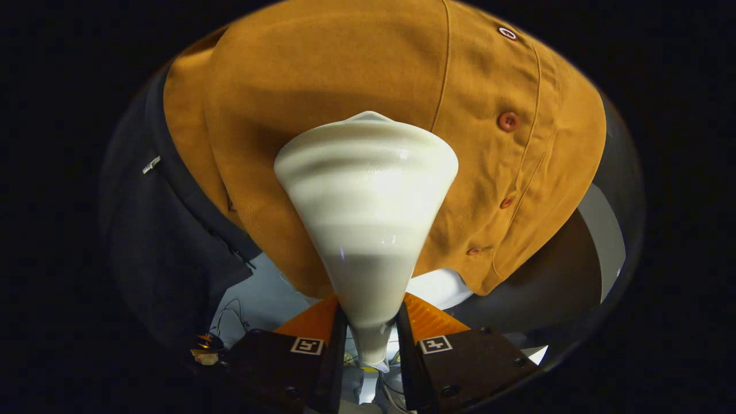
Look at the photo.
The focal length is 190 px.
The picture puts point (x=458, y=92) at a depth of 74 mm.
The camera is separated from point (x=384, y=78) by 69 mm.
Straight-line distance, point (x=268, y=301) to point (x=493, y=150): 1326 mm.
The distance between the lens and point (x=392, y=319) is 106 mm.
